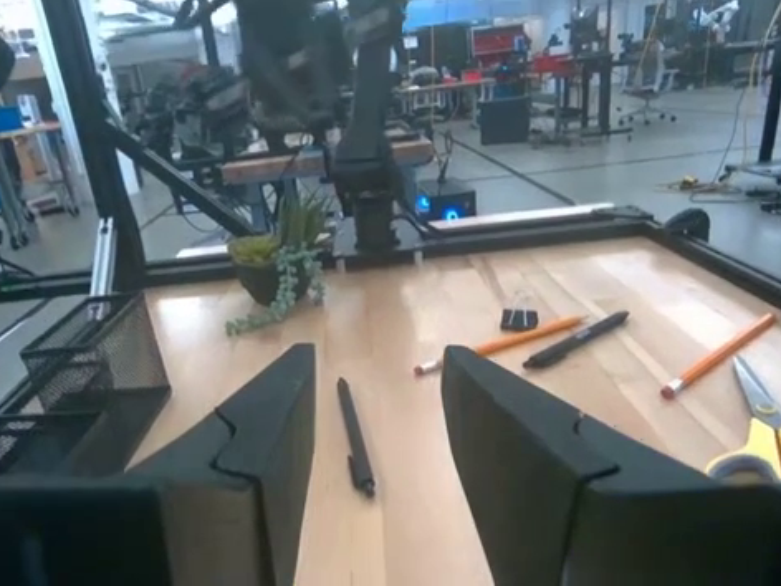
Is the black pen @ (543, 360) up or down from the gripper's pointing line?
down
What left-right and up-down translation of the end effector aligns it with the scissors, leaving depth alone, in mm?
right by 256 and down by 148
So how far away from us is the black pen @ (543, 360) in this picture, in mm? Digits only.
452
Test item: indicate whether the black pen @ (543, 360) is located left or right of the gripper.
right
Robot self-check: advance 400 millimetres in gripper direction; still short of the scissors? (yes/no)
No.
